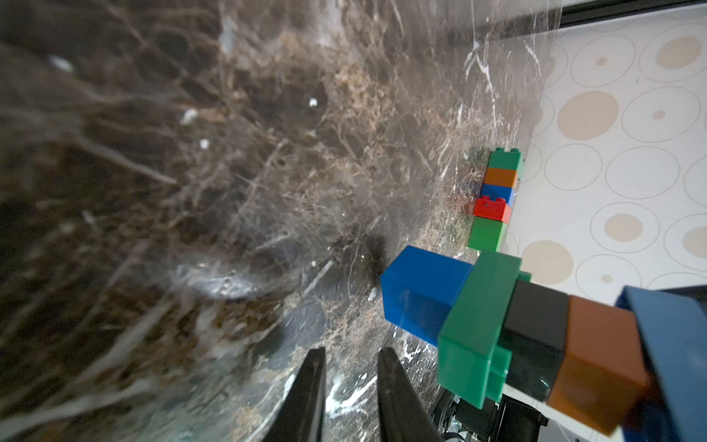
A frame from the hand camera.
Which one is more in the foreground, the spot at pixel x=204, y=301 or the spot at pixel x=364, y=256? the spot at pixel x=204, y=301
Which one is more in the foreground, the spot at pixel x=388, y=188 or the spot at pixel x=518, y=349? the spot at pixel x=518, y=349
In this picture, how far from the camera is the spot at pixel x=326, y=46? 8.6 cm
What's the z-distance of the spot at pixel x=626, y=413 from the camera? 8.1 cm
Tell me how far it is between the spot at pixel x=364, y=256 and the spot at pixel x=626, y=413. 10.7 cm
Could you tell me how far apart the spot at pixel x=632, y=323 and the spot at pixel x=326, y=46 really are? 14.7 cm
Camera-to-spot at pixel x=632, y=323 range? 9.2 cm
